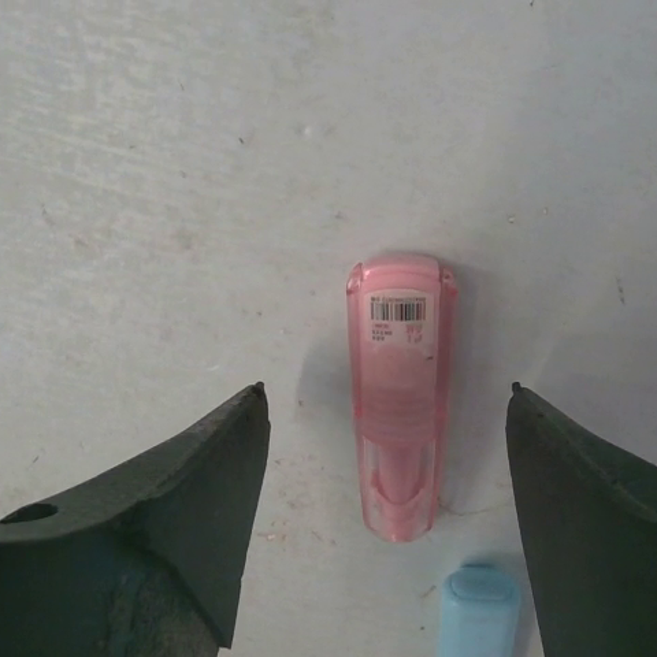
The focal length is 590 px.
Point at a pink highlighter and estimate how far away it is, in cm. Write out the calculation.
Pixel: (401, 288)
Opposite edges: (353, 398), (448, 398)
Size in the image = 448 − 353 = 95 px
Actual size ≈ 2.4 cm
Depth = focal length × actual size ÷ size in the image = 590 × 2.4 ÷ 95 = 14.9 cm
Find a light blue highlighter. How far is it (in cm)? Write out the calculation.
Pixel: (482, 591)
Opposite edges: (441, 611), (519, 611)
Size in the image = 519 − 441 = 78 px
Actual size ≈ 2.3 cm
Depth = focal length × actual size ÷ size in the image = 590 × 2.3 ÷ 78 = 17.4 cm
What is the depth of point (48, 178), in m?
0.148
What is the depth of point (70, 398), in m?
0.173
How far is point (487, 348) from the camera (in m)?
0.158
